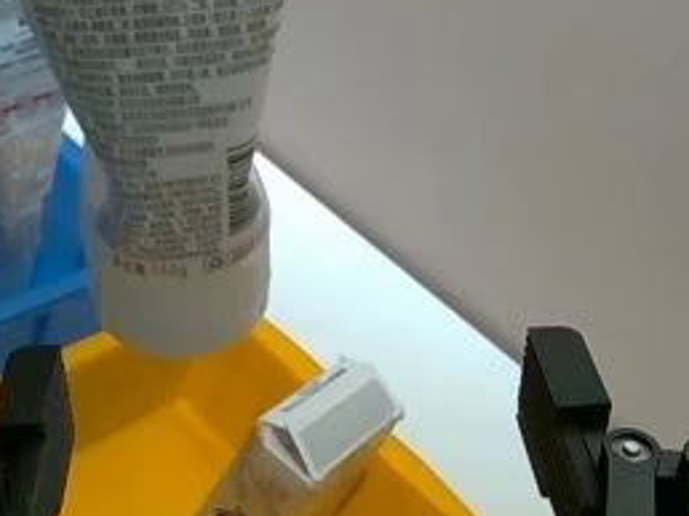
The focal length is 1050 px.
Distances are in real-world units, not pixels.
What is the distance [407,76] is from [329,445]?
32.5cm

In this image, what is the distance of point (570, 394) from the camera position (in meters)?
0.169

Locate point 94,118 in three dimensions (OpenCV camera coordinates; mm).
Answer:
(-47, -26, 196)

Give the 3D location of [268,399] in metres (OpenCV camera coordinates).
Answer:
(-0.036, 0.065, 0.484)

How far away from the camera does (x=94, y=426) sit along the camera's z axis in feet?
1.520

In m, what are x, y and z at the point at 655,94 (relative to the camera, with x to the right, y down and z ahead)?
(0.159, -0.084, 0.555)

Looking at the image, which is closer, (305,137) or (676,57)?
(676,57)

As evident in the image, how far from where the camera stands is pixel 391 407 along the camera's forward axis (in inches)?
16.23

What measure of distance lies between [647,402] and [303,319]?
20.3 cm

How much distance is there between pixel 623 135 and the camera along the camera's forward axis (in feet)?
1.883

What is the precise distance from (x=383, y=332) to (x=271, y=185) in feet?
0.466

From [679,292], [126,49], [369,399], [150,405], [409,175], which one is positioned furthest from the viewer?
[409,175]

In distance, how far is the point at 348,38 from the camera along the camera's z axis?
2.214 ft

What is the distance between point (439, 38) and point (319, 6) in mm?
95

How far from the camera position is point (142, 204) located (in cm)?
21.2

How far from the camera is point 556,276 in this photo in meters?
0.630

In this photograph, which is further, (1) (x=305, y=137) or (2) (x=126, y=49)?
(1) (x=305, y=137)

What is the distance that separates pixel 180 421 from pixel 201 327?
279 millimetres

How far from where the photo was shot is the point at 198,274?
0.229 m

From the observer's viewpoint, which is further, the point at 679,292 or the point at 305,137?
the point at 305,137

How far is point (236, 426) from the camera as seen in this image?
1.651ft

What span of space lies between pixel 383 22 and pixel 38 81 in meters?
0.280

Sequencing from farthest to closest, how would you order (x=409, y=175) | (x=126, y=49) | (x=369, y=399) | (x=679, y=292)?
(x=409, y=175) > (x=679, y=292) > (x=369, y=399) > (x=126, y=49)
